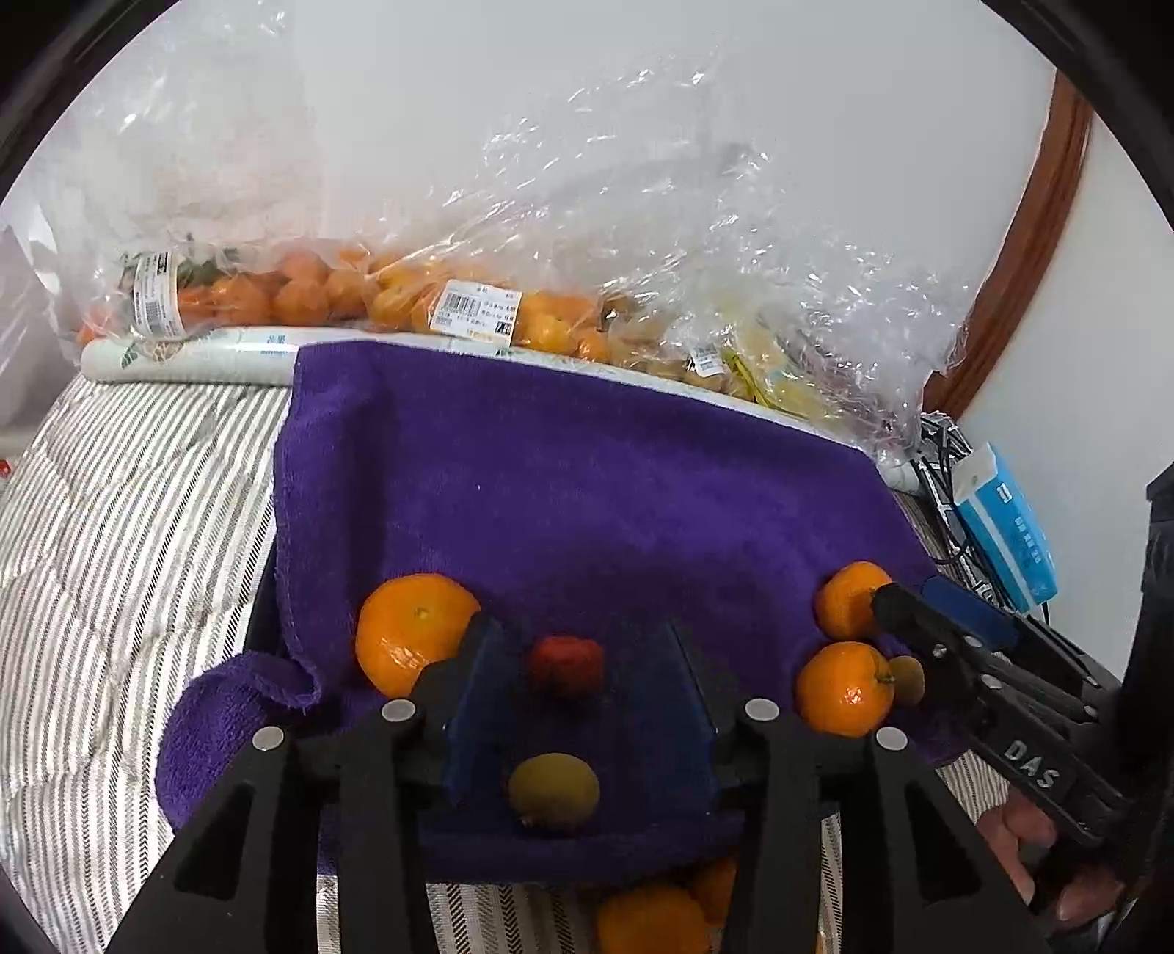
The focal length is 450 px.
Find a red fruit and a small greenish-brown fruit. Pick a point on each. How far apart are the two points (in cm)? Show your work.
Red fruit: pixel (567, 663), depth ~ 13.4 cm
Small greenish-brown fruit: pixel (555, 791), depth ~ 10.6 cm
Difference across the image ~ 3.0 cm
Depth difference = 13.4 - 10.6 = 2.8 cm
Straight-line distance = sqrt(difference across the image**2 + depth difference**2) = sqrt(3.0**2 + 2.8**2) = 4.1 cm
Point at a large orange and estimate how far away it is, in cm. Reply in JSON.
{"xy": [412, 632], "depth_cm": 11.6}
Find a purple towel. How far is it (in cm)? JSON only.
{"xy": [588, 500], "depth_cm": 21.1}
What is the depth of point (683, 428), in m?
0.244
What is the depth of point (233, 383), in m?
0.200
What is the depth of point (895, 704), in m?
0.167
